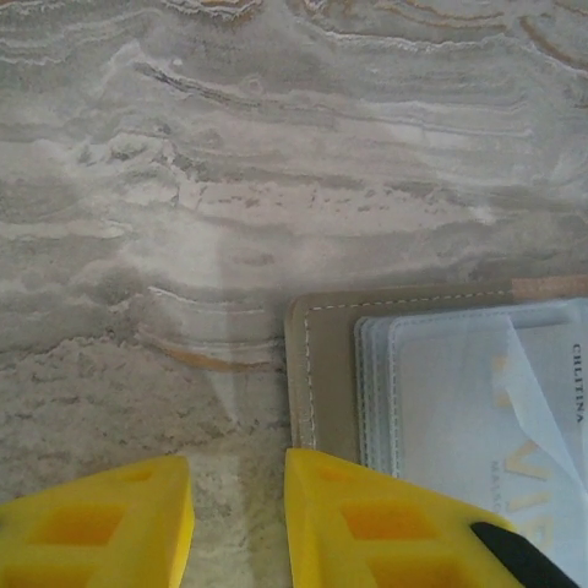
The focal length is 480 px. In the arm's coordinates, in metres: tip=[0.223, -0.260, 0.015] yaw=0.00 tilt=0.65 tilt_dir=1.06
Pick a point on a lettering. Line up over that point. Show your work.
Lettering: at (518, 457)
Spot straight below the gripper: (227, 471)
Error right in the picture ≈ 0.063 m
Error up in the picture ≈ 0.000 m
Picture right, in the arm's axes = (cos(yaw), sin(yaw)) = (cos(0.00), sin(0.00)) = (1.000, 0.000)
Picture up, in the arm's axes = (-sin(yaw), cos(yaw)) = (0.000, 1.000)
Move = error right × picture right + error up × picture up = 0.063 × (1.000, 0.000) + 0.000 × (0.000, 1.000) = (0.063, 0.000) m
New position = tip + move = (0.223, -0.260) + (0.063, 0.000) = (0.286, -0.260) m
Length of the move = √(0.063² + 0.000²) = 0.063 m
Lined up before the move (within 0.02 m)? 0.063 ≥ 0.02, so no
